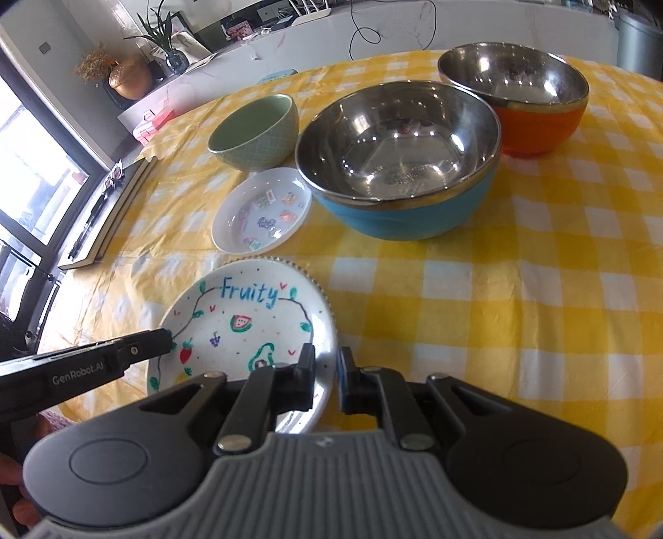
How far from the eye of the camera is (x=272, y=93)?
0.430 metres

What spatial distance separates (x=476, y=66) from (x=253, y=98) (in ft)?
1.219

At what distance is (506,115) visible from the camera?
162mm

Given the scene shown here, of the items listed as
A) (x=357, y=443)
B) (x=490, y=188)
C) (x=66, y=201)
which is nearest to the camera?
(x=357, y=443)

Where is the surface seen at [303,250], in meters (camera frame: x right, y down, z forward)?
(-0.018, -0.022, 0.239)

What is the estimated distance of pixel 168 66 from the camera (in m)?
1.402

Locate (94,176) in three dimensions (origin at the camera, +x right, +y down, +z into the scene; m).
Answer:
(-1.875, -0.829, 1.884)

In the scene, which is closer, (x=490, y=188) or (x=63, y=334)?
(x=490, y=188)

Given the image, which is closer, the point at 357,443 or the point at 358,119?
the point at 357,443

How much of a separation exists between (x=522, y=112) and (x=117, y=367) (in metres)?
0.289

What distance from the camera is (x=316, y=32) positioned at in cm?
110.5

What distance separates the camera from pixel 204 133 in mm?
441

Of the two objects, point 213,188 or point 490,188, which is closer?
point 490,188

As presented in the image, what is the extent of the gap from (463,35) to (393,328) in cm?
144.4

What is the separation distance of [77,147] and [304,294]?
2.637 meters

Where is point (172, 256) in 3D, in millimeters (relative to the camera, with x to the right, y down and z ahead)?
(-162, -24, 298)

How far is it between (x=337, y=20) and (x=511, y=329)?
1480 mm

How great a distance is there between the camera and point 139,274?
1.012 feet

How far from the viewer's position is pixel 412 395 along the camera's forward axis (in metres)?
0.077

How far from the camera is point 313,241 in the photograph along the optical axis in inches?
9.45

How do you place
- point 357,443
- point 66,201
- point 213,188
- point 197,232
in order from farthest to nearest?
point 66,201 > point 213,188 > point 197,232 > point 357,443

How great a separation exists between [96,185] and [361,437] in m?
2.735

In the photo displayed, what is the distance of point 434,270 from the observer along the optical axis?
193mm
